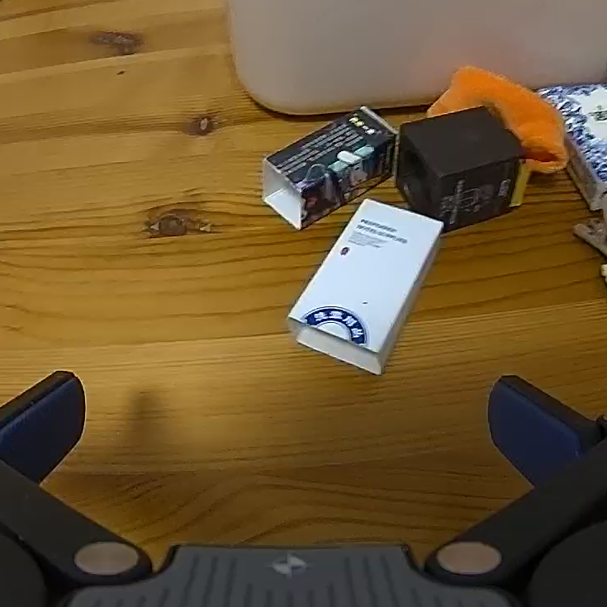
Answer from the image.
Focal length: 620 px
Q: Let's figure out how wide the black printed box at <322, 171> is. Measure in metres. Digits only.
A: 0.031
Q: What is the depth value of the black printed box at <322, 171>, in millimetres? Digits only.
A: 228
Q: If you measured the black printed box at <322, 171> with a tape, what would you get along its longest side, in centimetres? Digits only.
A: 5.9
